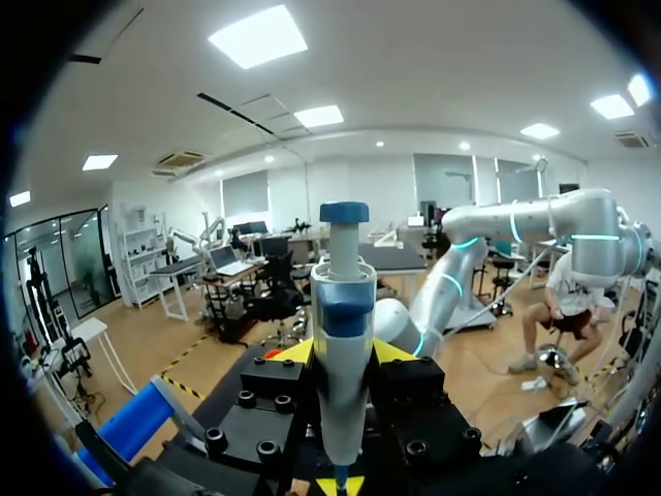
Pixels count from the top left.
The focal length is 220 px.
> Is the spot at (238, 187) more distant from the camera than 10 feet?
Yep
> Report the depth value at the spot at (390, 163).
15.5 feet
> ok so the spot at (182, 159) and the spot at (415, 193), which one is further away from the camera in this shot
The spot at (415, 193)
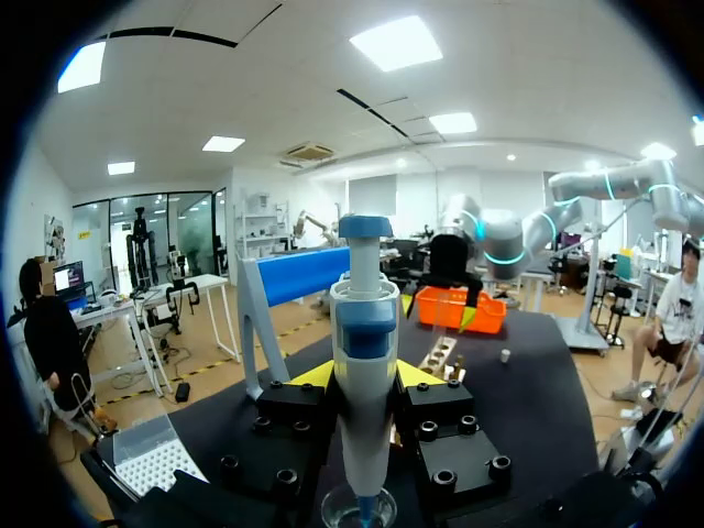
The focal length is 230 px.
> Is the spot at (364, 454) more distant from the camera than 0.74 feet?
Nope
> Report the depth value at the spot at (404, 235).
19.3 feet
> ok so the spot at (267, 178) and the spot at (297, 261), which one is further away from the camera in this shot
The spot at (267, 178)
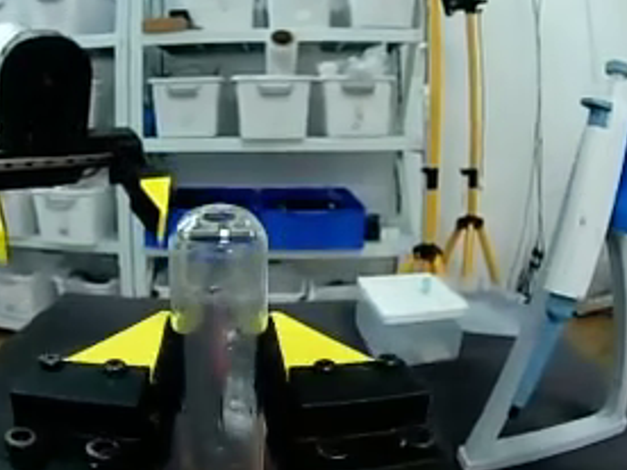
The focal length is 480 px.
> Is the spot at (582, 207) more distant from the camera than 1 foot?
Nope
> Report the depth value at the spot at (257, 53).
6.8 feet
> ok so the spot at (503, 150) and the spot at (303, 73), which one is further away from the camera in this shot
The spot at (503, 150)
